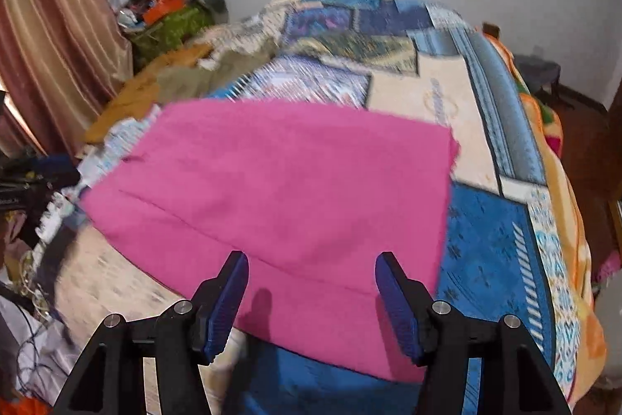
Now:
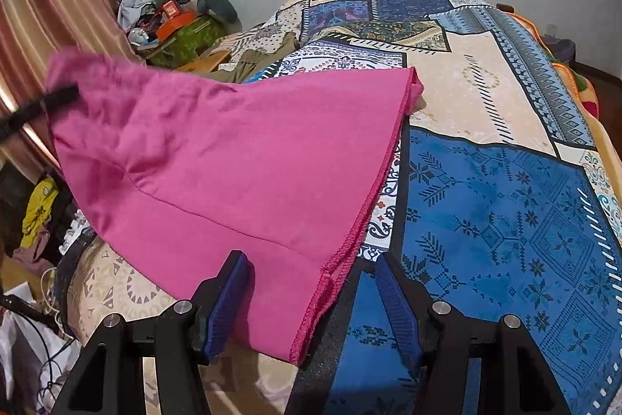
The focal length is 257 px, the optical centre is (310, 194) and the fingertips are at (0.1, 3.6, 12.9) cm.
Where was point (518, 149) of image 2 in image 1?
[456, 183]
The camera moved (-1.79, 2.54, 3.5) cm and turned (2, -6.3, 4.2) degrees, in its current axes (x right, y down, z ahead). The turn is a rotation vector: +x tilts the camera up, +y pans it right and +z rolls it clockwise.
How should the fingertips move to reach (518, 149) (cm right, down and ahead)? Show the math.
Same point in image 1: (456, 183)
Lens distortion: too large to triangulate
Estimated depth ≈ 17.1 cm
Right of the camera ≈ 18.7 cm
Down from the camera ≈ -4.0 cm
From the fingertips = (right, down, depth) - fingertips = (18.7, -4.0, 17.1) - (0.1, 3.6, 12.9) = (18.6, -7.6, 4.2) cm
Would closing now pinch that exact spot? no
